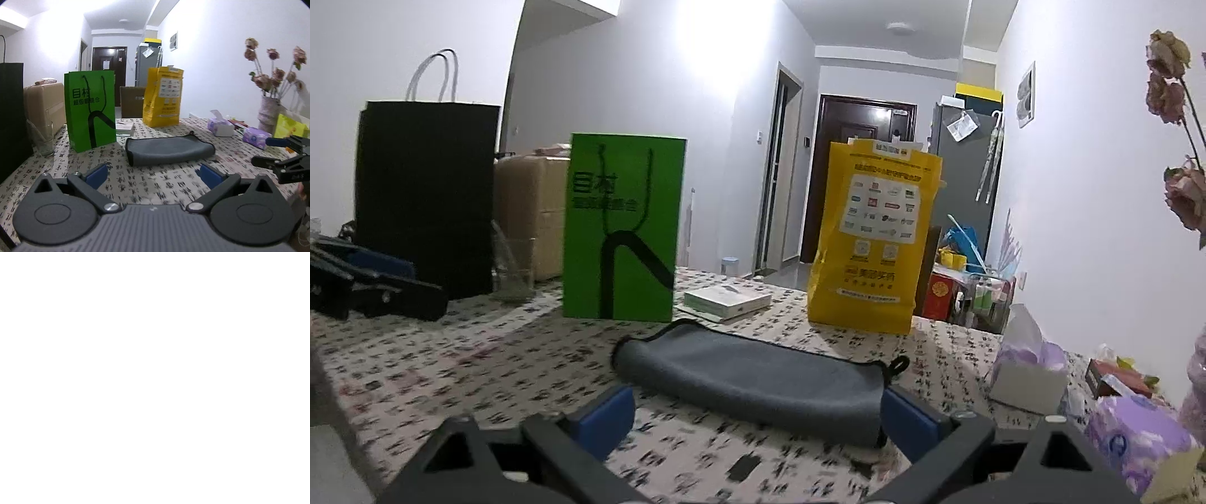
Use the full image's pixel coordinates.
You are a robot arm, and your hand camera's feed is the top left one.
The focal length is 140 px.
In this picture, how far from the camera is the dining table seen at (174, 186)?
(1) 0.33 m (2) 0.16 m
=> (1)
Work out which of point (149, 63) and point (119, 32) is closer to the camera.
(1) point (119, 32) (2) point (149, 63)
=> (2)
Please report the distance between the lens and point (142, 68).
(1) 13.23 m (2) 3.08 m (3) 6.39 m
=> (2)
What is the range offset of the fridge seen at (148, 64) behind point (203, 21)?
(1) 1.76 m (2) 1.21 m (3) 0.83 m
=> (1)
